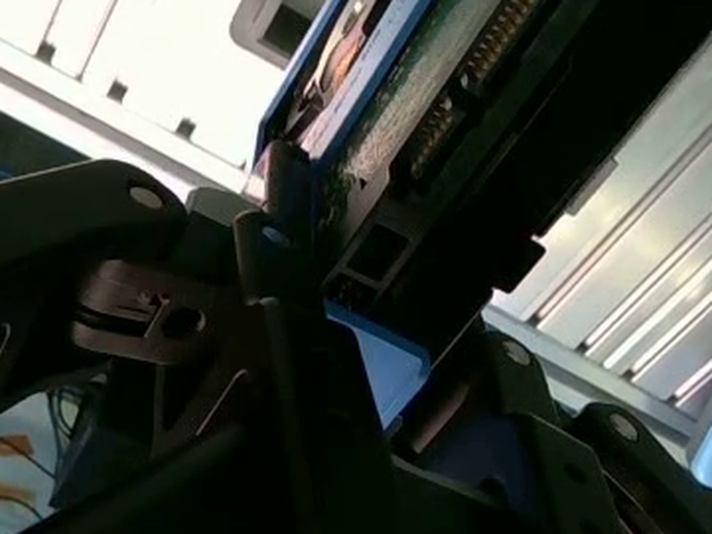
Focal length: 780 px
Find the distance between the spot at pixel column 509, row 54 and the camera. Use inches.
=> 4.5
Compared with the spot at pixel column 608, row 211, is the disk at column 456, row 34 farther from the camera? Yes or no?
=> No.
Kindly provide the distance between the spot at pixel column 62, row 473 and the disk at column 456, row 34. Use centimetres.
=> 133.2
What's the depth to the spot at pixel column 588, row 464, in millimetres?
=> 104
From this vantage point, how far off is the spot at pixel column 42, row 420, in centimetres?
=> 138.2
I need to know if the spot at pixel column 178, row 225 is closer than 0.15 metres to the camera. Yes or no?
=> Yes.
